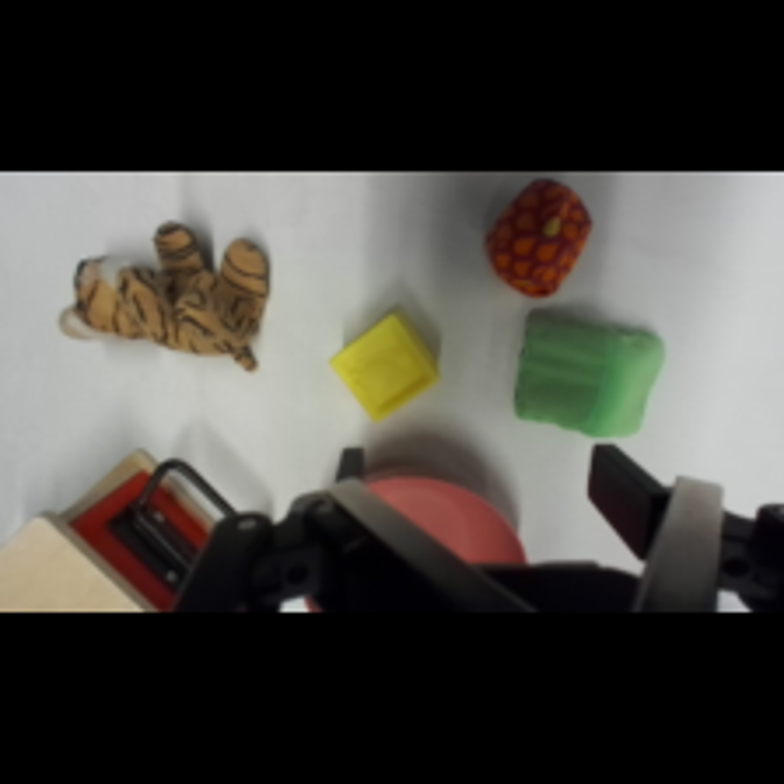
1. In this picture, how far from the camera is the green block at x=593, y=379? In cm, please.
28.7
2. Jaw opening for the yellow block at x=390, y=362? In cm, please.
5.8
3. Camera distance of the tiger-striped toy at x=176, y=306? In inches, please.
10.0
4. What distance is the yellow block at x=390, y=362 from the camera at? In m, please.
0.290
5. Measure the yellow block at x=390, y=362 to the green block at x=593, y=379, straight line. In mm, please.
138
